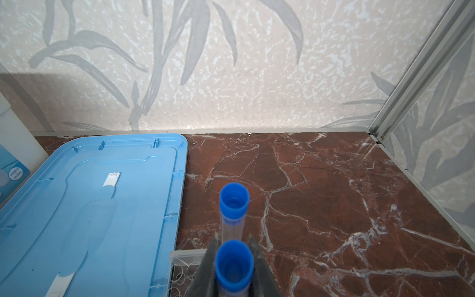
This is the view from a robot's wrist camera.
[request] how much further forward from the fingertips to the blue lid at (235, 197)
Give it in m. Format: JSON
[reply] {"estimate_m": 0.007}
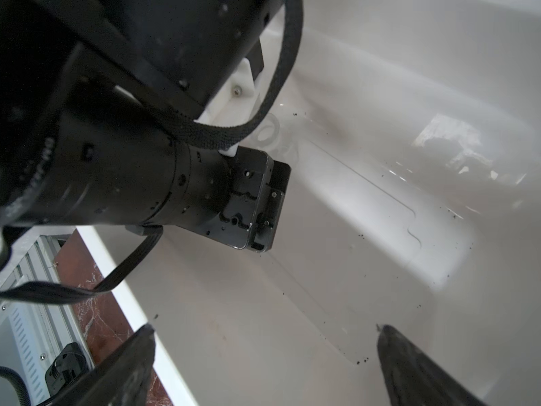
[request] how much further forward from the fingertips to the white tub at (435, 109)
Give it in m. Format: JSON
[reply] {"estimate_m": 0.105}
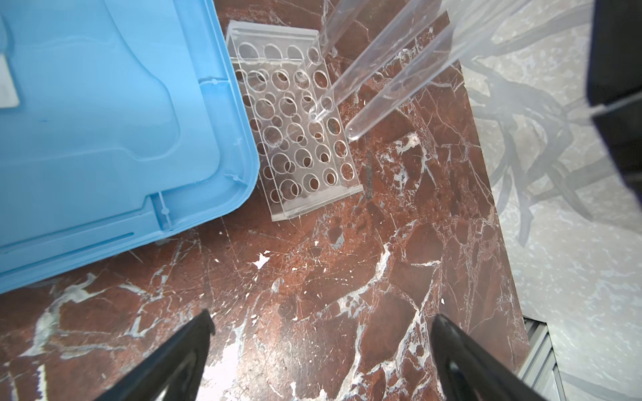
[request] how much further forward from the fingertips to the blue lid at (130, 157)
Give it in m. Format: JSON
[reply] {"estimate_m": 0.078}
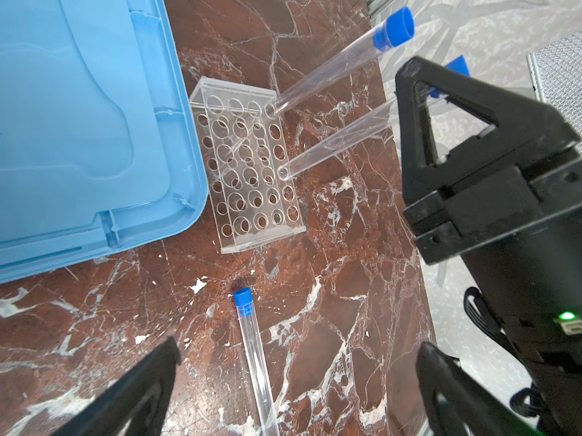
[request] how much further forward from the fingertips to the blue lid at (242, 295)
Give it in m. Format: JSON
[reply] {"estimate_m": 0.101}
